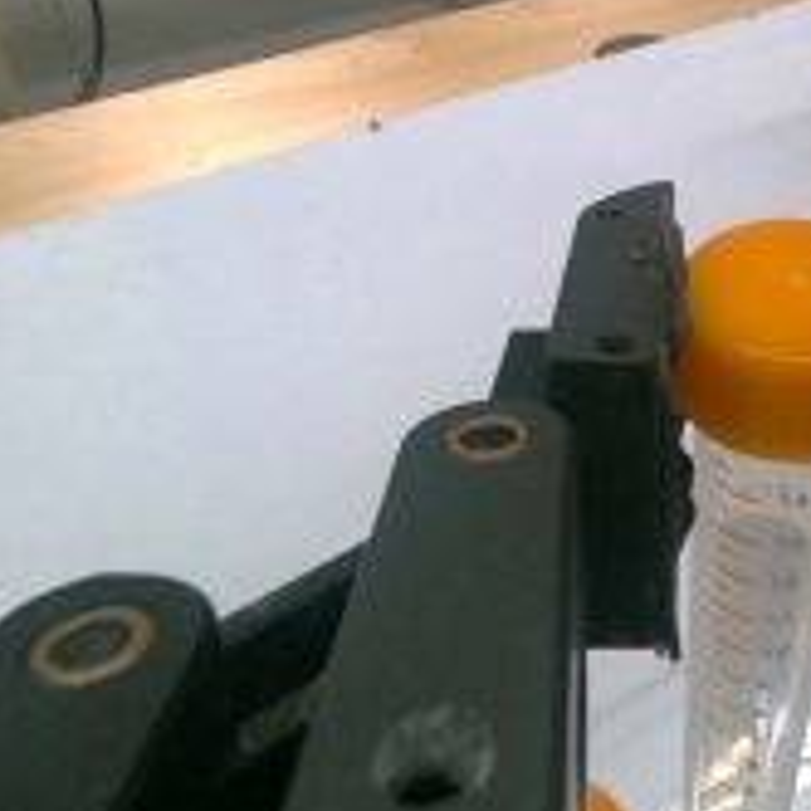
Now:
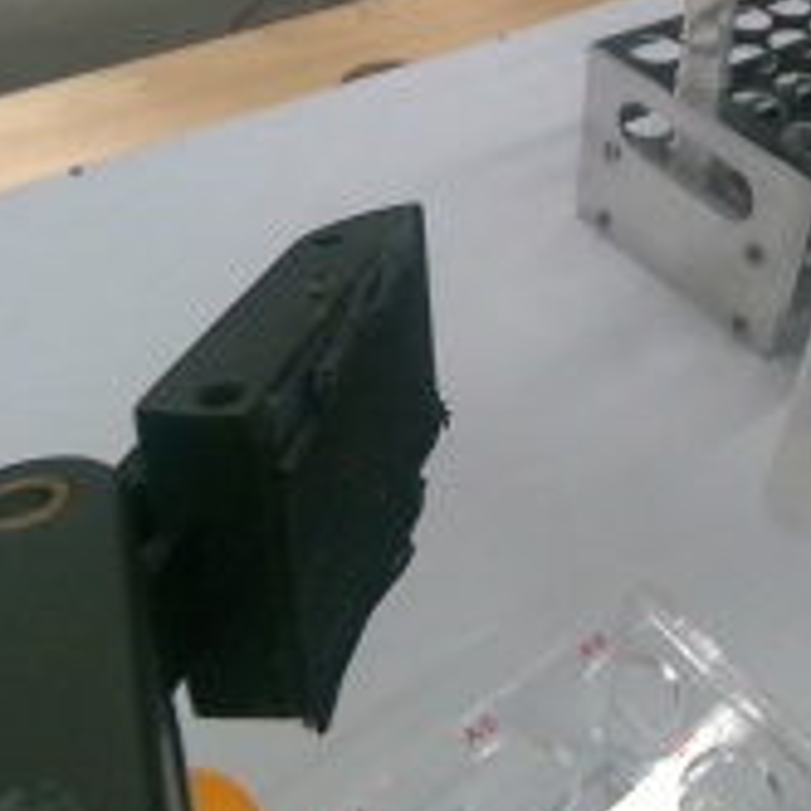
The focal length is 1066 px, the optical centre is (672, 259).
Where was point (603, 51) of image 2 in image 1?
out of view
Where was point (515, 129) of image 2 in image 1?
[773, 107]
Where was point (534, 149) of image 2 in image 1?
[793, 128]
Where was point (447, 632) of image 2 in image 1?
hidden
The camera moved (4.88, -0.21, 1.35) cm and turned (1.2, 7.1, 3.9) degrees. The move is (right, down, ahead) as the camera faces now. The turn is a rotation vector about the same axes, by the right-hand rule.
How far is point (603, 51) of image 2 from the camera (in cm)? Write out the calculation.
Match in image 1: out of view, so can't triangulate
Estimated depth ≈ 36.5 cm
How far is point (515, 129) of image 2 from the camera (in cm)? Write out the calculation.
Match in image 1: (773, 107)
Lens distortion: small
Corrected for the turn = (773, 107) rotated by (-1.2, -7.1, -3.9) degrees = (631, 128)
Disparity in x = 631 - 515 = 116 px
Pixels from centre = 631 - 672 = -41 px
Depth = (focal length * move right - pixels from centre * move ahead) / disparity = (1066 * 4.88 - (-41) * 1.35) / 116 = (5202.08 - (-55.35)) / 116 = 5257.43 / 116 = 45.3 cm
